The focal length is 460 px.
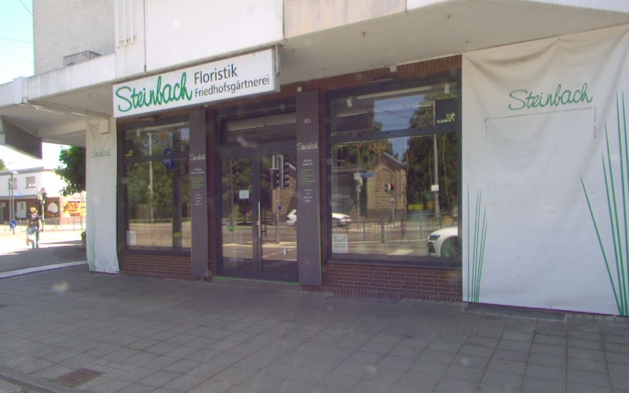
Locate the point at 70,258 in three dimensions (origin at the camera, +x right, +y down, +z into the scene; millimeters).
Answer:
(-7385, 1807, 13555)

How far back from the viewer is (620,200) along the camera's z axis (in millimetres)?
5573

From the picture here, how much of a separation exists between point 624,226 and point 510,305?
5.12 ft

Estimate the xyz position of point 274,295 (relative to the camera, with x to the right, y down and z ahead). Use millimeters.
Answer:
(-652, 1510, 7284)

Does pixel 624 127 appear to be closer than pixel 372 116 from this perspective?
Yes

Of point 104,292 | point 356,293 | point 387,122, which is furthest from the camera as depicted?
point 387,122

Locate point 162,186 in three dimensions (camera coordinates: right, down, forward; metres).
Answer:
(-3.59, -0.22, 10.76)

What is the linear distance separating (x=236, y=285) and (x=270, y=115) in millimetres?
2938

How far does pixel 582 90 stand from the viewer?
5.76 metres

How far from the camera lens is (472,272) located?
6.29 metres

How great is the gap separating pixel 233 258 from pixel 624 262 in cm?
634

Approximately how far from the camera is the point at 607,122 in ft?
18.5

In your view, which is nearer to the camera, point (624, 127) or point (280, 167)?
point (624, 127)

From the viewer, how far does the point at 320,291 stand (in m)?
7.36

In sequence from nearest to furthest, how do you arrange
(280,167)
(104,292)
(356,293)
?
(356,293) → (104,292) → (280,167)

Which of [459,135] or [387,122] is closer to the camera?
[459,135]

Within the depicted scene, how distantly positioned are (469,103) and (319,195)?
98.0 inches

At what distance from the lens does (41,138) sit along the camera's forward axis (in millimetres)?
12340

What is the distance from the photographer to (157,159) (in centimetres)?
924

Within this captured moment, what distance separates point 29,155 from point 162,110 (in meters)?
7.01

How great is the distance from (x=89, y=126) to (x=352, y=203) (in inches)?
247

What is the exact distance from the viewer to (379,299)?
6.80 meters

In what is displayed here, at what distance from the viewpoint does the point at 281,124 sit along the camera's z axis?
370 inches
